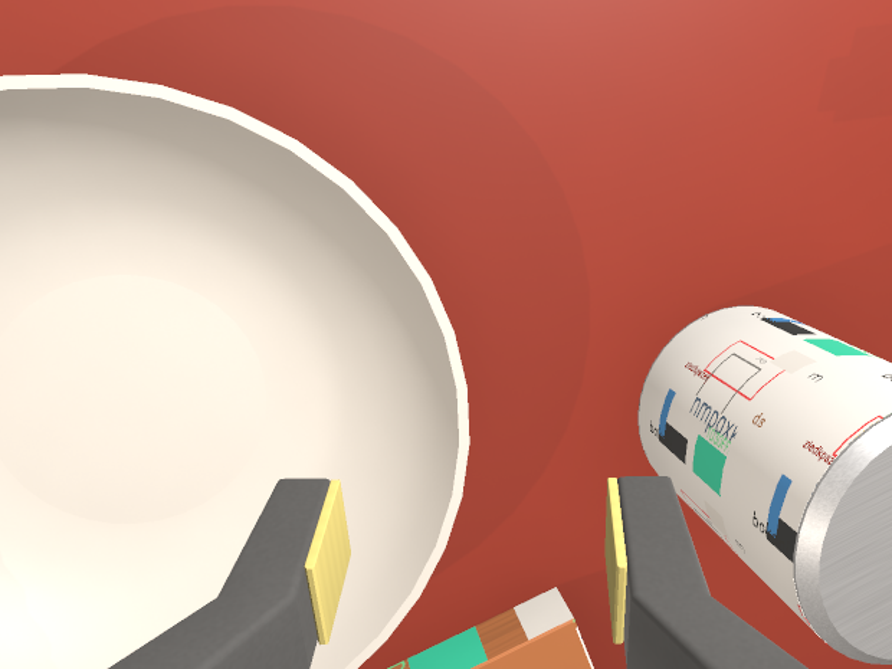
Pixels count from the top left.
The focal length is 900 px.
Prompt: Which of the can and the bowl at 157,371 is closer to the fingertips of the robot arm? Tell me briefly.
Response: The can — that one's closer.

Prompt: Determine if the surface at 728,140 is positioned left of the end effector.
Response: No.

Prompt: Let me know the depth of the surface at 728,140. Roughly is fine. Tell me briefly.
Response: 30 cm, roughly.

